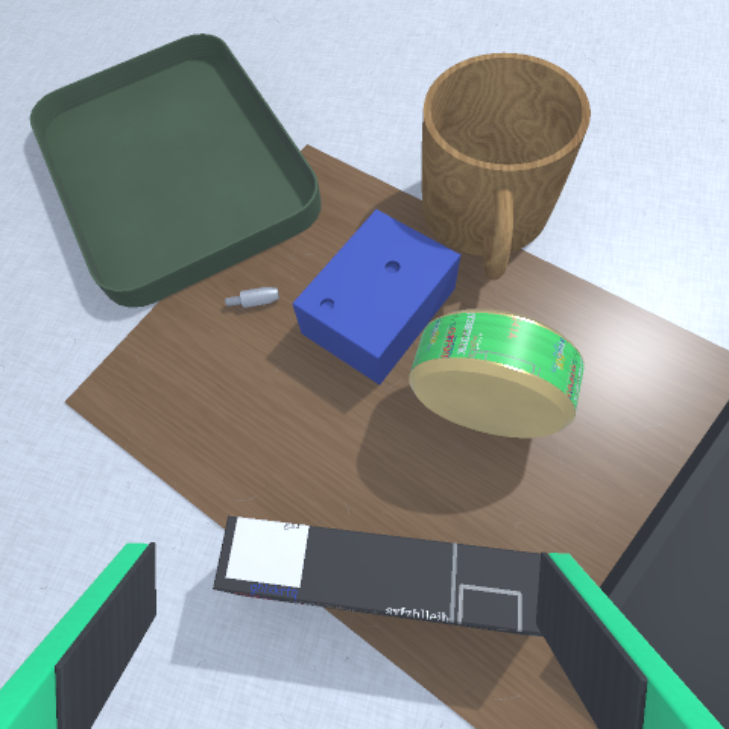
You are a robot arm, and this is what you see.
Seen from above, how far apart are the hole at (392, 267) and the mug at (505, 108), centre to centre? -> Roughly 0.101 m
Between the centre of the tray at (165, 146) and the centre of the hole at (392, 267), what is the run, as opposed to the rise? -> Roughly 0.207 m
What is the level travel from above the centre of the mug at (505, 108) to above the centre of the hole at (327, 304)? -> Roughly 0.146 m
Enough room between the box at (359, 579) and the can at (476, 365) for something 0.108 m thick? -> Nope
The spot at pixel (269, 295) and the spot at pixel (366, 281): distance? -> Roughly 0.072 m
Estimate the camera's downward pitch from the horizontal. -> Roughly 65 deg
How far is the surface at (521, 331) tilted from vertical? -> Roughly 83 deg
